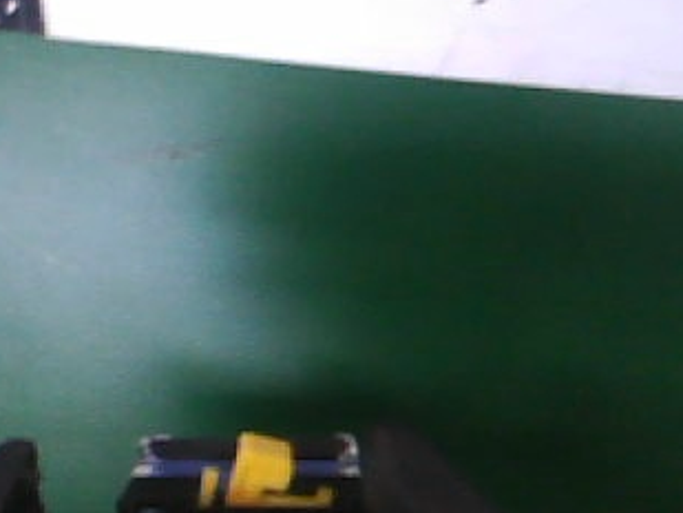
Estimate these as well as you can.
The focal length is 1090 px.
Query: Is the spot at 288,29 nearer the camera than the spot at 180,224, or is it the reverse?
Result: The spot at 180,224.
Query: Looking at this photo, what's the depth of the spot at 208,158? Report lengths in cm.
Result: 18 cm.
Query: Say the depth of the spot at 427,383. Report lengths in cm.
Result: 18 cm.
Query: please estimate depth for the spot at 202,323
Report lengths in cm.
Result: 18 cm.
